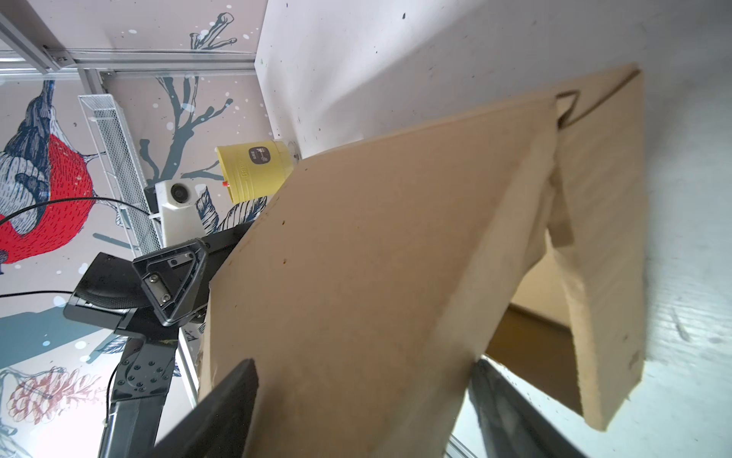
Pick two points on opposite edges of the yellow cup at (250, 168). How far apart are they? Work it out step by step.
True size ≈ 14.9 cm
Endpoints: (223, 176), (295, 157)
Size in pixels = √((295 - 223)² + (176 - 157)²) = 74 px
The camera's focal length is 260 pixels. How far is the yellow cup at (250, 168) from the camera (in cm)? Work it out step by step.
Depth = focal length × true size / size in pixels = 260 × 14.9 / 74 = 52.4 cm
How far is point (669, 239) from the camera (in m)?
0.131
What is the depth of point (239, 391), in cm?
8.0
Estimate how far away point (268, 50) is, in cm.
57.3
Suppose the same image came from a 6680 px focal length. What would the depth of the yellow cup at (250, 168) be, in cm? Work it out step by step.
Depth = focal length × true size / size in pixels = 6680 × 14.9 / 74 = 1345.0 cm
